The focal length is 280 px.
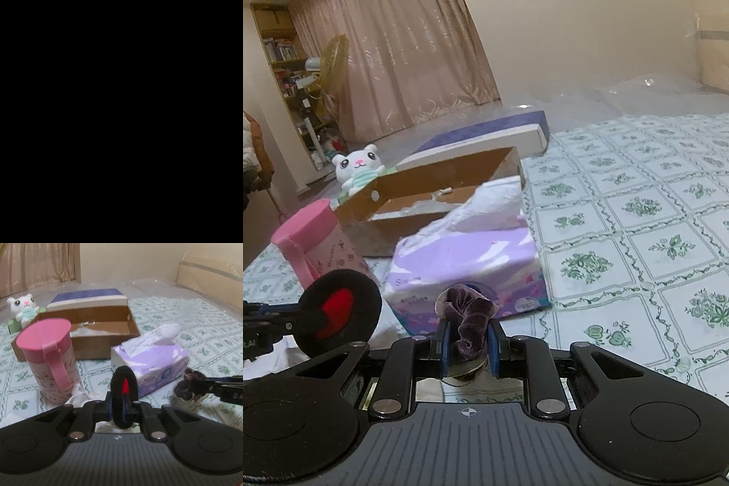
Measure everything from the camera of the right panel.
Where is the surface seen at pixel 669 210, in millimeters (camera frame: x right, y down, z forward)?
(229, -43, 292)

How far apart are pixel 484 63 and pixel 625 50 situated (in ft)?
3.355

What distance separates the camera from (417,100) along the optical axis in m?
1.973

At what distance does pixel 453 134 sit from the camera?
0.772 meters

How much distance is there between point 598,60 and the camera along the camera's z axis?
1.116 metres

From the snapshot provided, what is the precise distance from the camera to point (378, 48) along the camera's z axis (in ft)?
5.629

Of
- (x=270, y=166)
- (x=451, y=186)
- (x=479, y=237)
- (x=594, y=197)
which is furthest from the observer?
(x=270, y=166)

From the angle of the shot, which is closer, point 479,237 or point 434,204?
point 479,237

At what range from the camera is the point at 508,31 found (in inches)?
42.63

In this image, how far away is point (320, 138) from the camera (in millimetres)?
1870

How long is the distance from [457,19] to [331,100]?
4.083 ft

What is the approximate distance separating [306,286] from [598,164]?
47.2 centimetres

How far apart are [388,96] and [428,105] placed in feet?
1.131

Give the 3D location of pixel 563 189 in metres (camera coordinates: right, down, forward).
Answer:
(0.118, -0.083, 0.410)

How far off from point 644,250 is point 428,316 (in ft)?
0.732

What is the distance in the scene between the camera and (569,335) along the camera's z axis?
0.207 meters

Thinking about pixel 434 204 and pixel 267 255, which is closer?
pixel 434 204

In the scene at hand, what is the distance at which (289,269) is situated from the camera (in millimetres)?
496

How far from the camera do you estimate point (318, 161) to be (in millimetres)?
1779

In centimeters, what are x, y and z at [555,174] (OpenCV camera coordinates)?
(12.1, -11.8, 46.0)

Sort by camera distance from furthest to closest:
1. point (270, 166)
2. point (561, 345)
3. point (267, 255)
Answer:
point (270, 166)
point (267, 255)
point (561, 345)

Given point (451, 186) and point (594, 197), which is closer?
point (594, 197)

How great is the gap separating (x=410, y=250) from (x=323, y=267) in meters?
0.116
